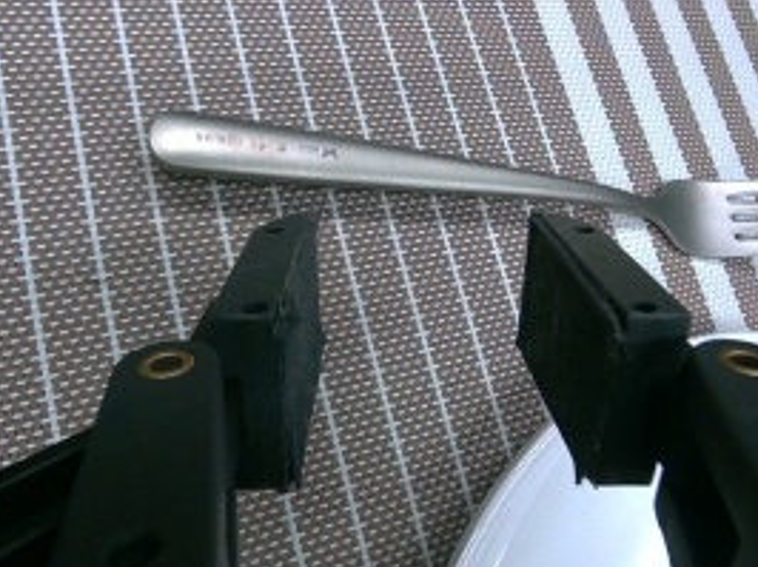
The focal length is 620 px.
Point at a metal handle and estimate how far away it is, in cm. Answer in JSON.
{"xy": [212, 146], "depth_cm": 13.3}
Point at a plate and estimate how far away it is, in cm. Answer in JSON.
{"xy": [562, 557], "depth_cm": 13.7}
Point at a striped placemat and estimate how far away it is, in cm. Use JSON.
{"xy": [611, 66], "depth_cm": 18.5}
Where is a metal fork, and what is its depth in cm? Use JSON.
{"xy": [722, 217], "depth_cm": 17.6}
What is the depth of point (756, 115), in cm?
20.0
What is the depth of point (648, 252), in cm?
17.1
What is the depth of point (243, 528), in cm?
12.3
